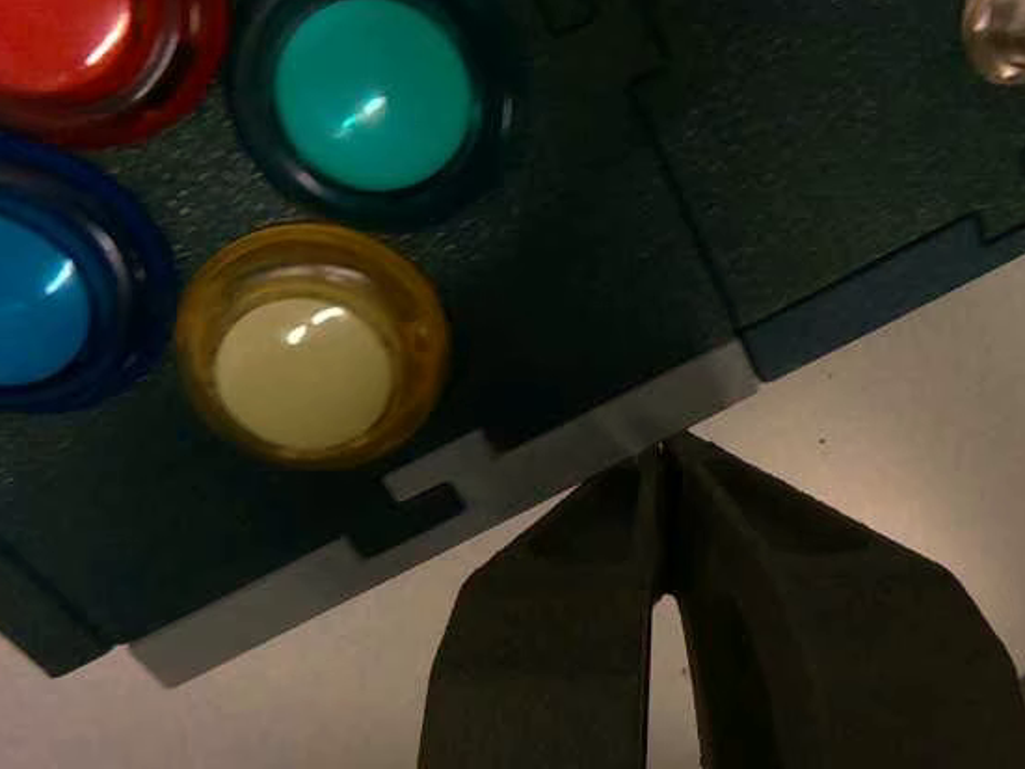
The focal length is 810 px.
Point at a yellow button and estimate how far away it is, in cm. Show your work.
Location: (309, 323)
Edges: (177, 345), (447, 345)
Apparent span = 447 − 177 = 270 px
True span ≈ 3.3 cm
Distance from the camera = focal length × true span ÷ apparent span = 810 × 3.3 ÷ 270 = 9.9 cm
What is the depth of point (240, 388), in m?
0.10
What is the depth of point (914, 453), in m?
0.24
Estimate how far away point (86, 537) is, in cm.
11.1
